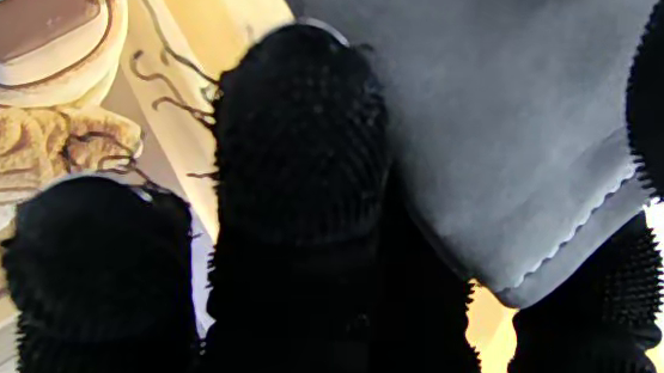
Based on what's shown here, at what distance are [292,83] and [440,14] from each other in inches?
1.47

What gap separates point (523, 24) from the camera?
103 mm

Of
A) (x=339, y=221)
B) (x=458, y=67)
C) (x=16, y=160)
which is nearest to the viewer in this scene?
(x=339, y=221)

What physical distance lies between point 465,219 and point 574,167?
21mm

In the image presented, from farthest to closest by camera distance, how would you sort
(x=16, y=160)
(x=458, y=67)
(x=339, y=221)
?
(x=16, y=160) → (x=458, y=67) → (x=339, y=221)

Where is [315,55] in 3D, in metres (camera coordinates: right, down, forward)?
(-0.002, -0.015, 0.076)

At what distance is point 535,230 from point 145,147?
432 millimetres

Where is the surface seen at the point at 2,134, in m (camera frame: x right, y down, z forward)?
(-0.232, -0.038, 0.492)

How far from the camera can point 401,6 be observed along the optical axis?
3.93 inches

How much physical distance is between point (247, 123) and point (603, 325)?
0.244ft

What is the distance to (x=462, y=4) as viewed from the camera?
101 millimetres

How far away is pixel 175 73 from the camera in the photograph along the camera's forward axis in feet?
1.668

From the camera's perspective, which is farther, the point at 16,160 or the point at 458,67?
the point at 16,160

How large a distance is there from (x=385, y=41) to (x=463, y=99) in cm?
1.6

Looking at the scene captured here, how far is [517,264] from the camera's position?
10.9 centimetres

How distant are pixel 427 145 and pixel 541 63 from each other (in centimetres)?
2.3

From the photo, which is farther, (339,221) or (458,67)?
(458,67)

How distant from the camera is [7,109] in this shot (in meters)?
0.494

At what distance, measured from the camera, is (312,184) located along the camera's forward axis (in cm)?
7.7

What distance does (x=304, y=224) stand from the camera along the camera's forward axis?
0.079m

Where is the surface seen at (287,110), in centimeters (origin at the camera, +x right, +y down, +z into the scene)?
(-0.5, -0.9, 7.4)

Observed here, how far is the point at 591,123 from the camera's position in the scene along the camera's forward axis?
0.351 feet
